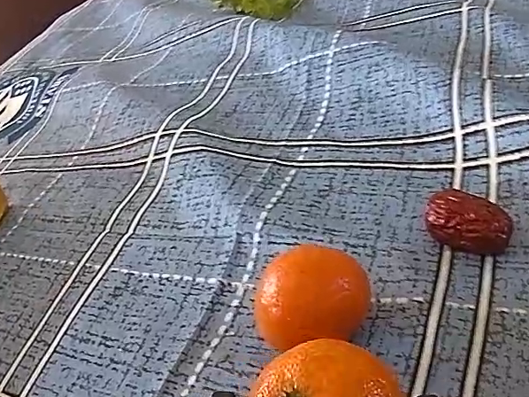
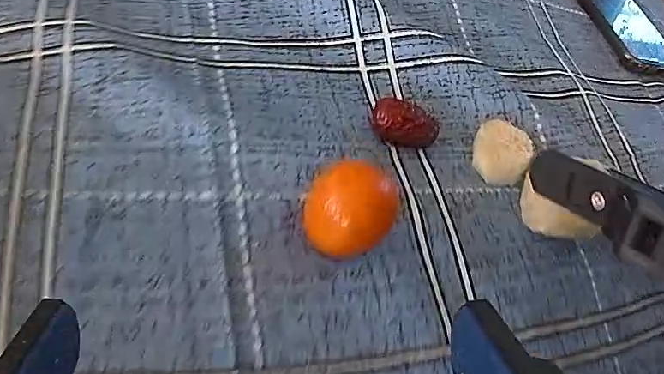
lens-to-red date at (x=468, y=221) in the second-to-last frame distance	173 mm
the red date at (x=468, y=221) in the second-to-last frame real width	20 mm
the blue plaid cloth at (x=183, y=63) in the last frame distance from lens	227 mm
